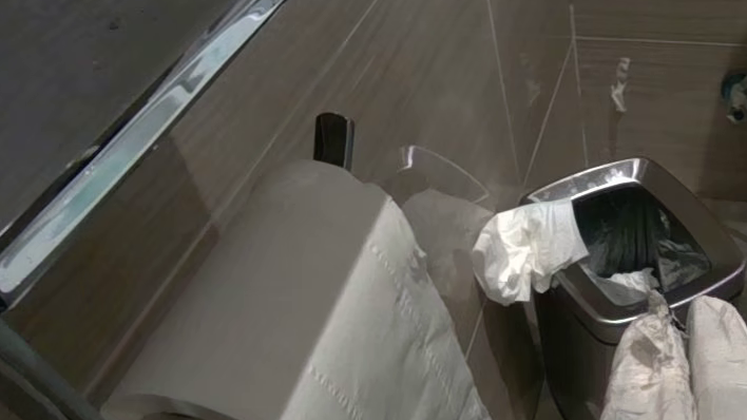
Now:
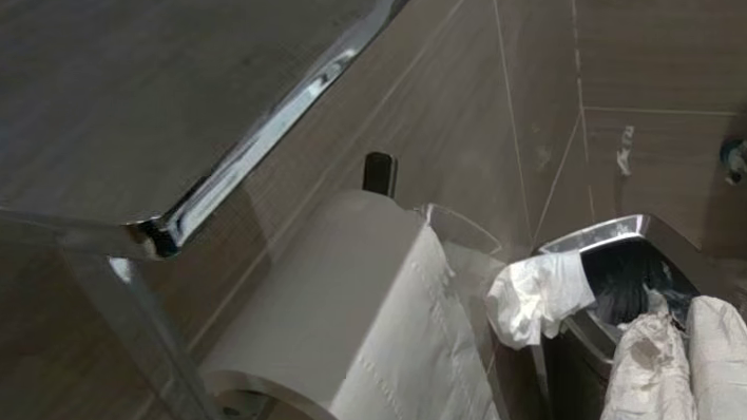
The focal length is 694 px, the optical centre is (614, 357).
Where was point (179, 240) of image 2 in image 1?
[8, 288]
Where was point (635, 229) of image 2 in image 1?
[631, 174]
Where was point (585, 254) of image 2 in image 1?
[577, 202]
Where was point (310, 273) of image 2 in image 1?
[250, 266]
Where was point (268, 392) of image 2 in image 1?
[199, 416]
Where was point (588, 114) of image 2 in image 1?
[580, 43]
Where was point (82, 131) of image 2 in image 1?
out of view
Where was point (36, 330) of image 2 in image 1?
out of view
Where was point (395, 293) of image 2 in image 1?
[352, 286]
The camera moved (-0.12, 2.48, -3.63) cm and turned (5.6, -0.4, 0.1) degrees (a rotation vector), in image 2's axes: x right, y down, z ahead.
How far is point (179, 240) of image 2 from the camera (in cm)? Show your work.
Same point in image 1: (8, 288)
Lens distortion: small
With the camera's turn undone = (8, 288) rotated by (-5.6, 0.4, -0.1) degrees = (19, 357)
Parallax in x = 19 - 179 = -160 px
Pixels from centre = 19 - 614 = -595 px
Depth = (focal length * move right - pixels from centre * move ahead) / parallax = (694 * (-0.12) - (-595) * (-3.63)) / (-160) = (-83.28 - 2159.85) / (-160) = -2243.13 / (-160) = 14.0 cm
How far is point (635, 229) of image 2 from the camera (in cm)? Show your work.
Same point in image 1: (631, 174)
Lens distortion: small
With the camera's turn undone = (631, 174) rotated by (-5.6, 0.4, -0.1) degrees = (635, 245)
Parallax in y = 245 - 229 = 16 px
Pixels from centre = 245 - 357 = -112 px
Depth = (focal length * move down - pixels from centre * move ahead) / parallax = (694 * 2.48 - (-112) * (-3.63)) / 16 = (1721.12 - 406.56) / 16 = 1314.56 / 16 = 82.2 cm
